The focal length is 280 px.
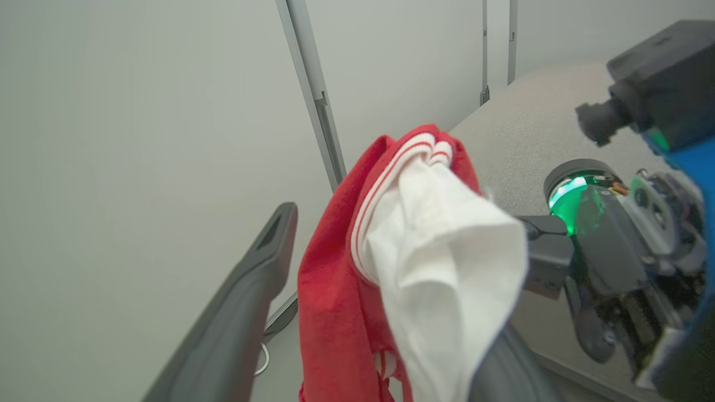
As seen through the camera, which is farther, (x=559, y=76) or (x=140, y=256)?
(x=559, y=76)

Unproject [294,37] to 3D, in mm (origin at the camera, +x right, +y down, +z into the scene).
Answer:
(-132, -344, 577)

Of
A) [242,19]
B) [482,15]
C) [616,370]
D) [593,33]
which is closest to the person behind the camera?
[616,370]

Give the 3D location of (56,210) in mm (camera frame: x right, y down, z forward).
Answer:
(-398, 13, 358)

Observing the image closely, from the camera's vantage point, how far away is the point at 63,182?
1.174 feet

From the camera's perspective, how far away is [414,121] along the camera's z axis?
39.39 inches

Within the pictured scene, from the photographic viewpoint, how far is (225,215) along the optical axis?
0.54 meters

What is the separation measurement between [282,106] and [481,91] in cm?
121.6

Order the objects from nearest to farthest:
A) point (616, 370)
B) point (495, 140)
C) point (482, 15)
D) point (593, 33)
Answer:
point (616, 370)
point (495, 140)
point (593, 33)
point (482, 15)

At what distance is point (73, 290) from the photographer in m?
0.39

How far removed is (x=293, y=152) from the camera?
2.070 ft

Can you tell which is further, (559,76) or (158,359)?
(559,76)

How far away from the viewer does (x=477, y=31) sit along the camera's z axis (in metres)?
1.26

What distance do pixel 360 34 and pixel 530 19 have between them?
3.219ft

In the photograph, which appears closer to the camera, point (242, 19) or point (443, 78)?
point (242, 19)

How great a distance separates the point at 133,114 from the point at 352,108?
48.6 cm

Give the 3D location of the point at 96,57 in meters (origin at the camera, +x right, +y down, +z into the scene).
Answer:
(-0.350, -0.192, 0.356)

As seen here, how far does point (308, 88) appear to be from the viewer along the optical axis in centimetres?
63.2

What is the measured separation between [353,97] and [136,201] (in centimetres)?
53.4

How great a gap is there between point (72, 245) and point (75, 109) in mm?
185

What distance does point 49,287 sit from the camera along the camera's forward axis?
36.6 cm

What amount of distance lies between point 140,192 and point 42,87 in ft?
0.57

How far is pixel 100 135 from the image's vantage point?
37.8 centimetres
